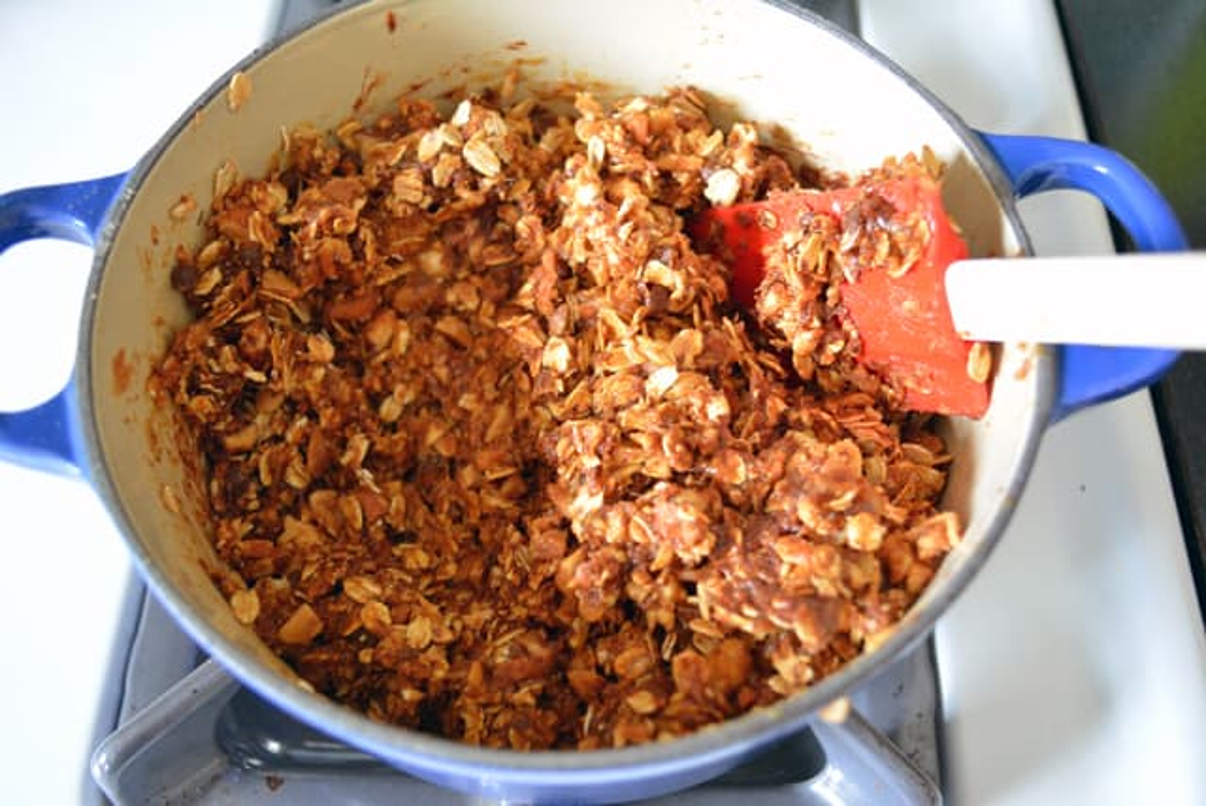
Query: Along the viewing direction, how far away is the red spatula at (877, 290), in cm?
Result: 47.9 cm
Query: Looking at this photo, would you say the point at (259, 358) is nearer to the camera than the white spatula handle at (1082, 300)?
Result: No
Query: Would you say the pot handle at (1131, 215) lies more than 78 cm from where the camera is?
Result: No
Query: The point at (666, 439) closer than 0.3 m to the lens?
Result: No
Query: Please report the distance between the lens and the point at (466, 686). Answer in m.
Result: 0.459 m
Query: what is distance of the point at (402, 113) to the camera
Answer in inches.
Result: 20.8 in
